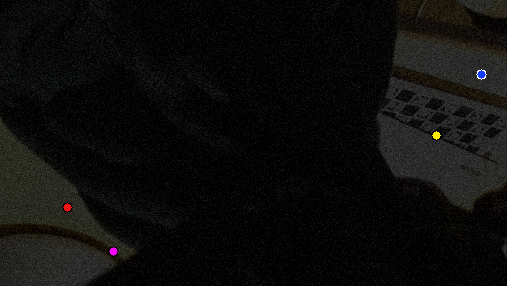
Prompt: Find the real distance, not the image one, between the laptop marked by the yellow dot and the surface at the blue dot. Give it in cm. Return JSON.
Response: {"value_cm": 9.1}

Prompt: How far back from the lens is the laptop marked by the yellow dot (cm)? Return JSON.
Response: {"value_cm": 68.4}

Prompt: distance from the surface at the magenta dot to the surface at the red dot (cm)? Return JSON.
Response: {"value_cm": 13.1}

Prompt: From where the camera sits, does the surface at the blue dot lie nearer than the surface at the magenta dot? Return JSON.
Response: {"value": true}

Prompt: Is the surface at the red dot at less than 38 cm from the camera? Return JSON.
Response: {"value": false}

